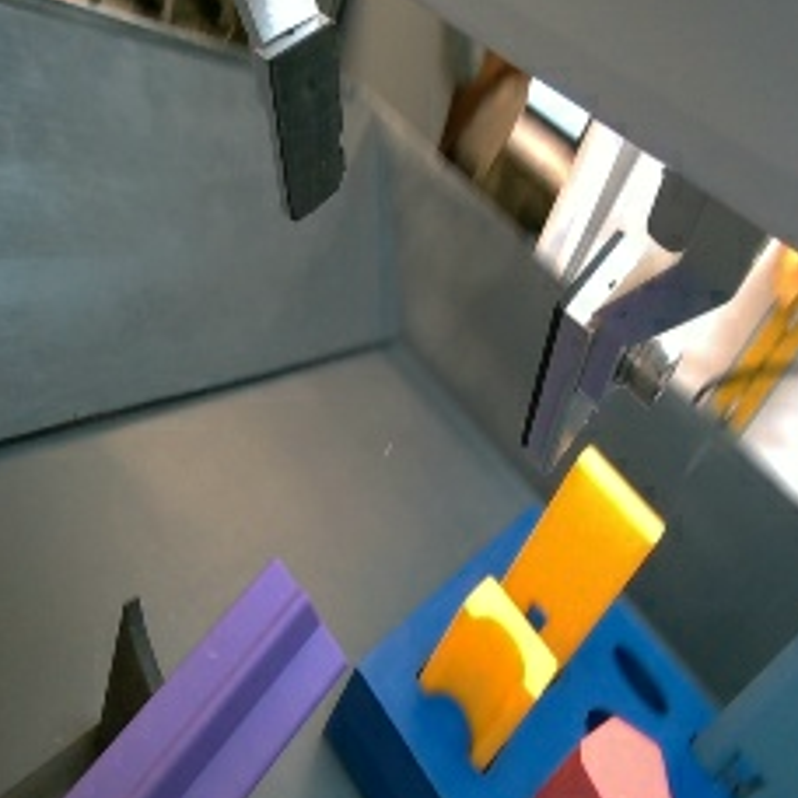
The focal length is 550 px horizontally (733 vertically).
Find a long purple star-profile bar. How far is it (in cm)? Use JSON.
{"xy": [194, 754], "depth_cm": 18.1}
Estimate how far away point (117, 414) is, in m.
0.38
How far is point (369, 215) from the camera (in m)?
0.61
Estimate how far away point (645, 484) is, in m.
0.52
